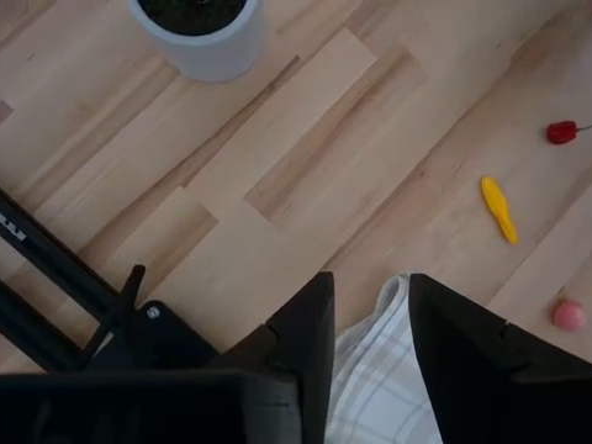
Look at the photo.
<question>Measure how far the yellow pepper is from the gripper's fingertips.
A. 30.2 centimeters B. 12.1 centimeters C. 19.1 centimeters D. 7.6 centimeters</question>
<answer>A</answer>
